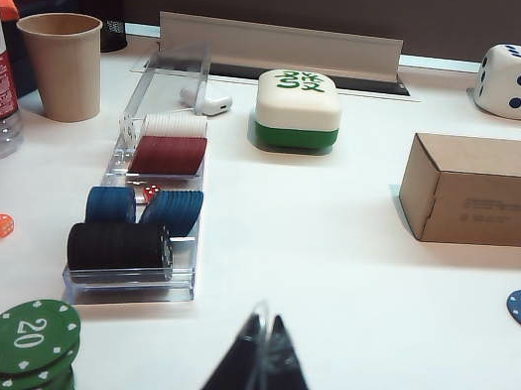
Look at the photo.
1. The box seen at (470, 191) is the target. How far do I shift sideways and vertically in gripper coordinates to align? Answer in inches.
Right: 5.1 inches; down: 4.4 inches.
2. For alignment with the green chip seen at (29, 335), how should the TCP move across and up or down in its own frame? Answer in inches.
Left: 4.3 inches; down: 3.2 inches.
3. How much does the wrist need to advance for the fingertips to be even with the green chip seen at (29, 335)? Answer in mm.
63 millimeters.
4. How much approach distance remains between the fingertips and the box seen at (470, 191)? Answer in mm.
223 millimeters.
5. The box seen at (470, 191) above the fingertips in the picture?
Yes.
